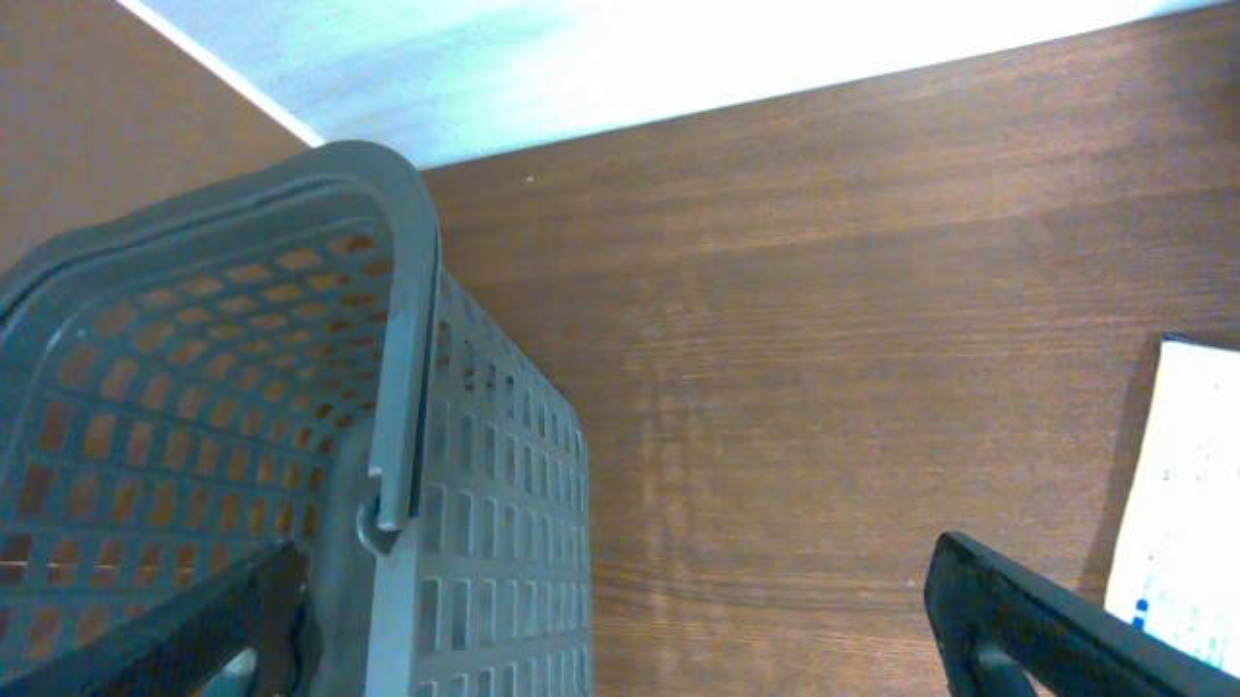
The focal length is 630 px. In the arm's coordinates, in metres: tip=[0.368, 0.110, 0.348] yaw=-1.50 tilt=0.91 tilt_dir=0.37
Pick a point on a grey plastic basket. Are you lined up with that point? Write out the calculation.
Grey plastic basket: pixel (264, 376)
Spot straight below the gripper: (818, 606)
Offset right in the image ≈ -0.346 m
Offset up in the image ≈ 0.146 m
Image right, in the arm's axes = (cos(yaw), sin(yaw)) = (cos(-1.50), sin(-1.50)) = (0.071, -0.997)
Image up, in the arm's axes = (-sin(yaw), cos(yaw)) = (0.997, 0.071)
Move = offset right × image right + offset up × image up = -0.346 × (0.071, -0.997) + 0.146 × (0.997, 0.071) = (0.121, 0.355) m
New position = tip + move = (0.368, 0.110) + (0.121, 0.355) = (0.489, 0.465) m
Distance to move = √(0.121² + 0.355²) = 0.375 m
Lined up (within 0.02 m)? 0.375 ≥ 0.02, so no
